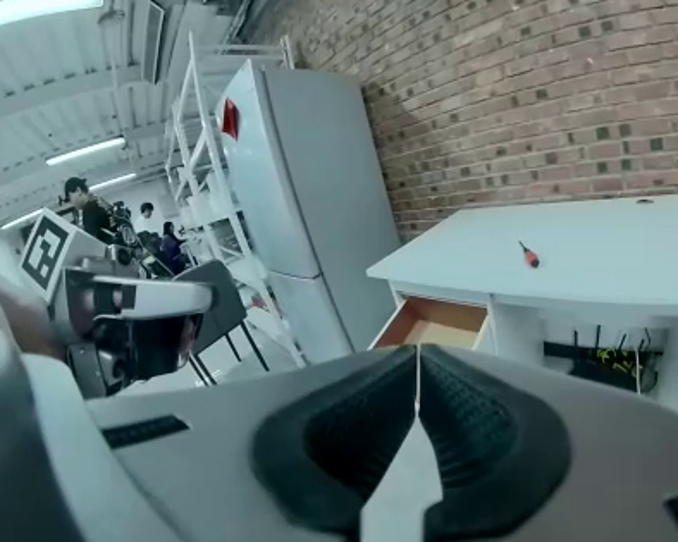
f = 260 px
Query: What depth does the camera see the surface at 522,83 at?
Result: 59.5 centimetres from the camera.
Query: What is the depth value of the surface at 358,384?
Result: It's about 8.7 centimetres away.
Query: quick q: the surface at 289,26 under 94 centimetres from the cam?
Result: No.
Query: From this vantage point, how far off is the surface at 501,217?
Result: That's 78.5 centimetres.
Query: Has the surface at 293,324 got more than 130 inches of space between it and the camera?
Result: No.
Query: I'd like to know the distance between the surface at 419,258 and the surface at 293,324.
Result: The distance is about 96.7 centimetres.
